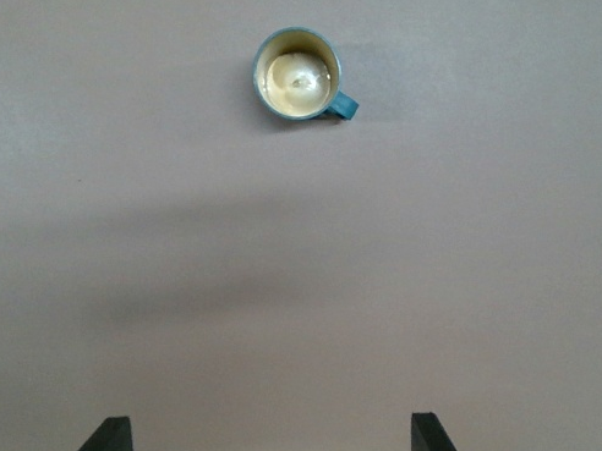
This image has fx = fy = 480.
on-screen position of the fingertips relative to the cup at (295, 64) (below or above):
below
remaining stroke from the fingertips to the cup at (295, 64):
0.38 m
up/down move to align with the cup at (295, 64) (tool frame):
0.22 m up
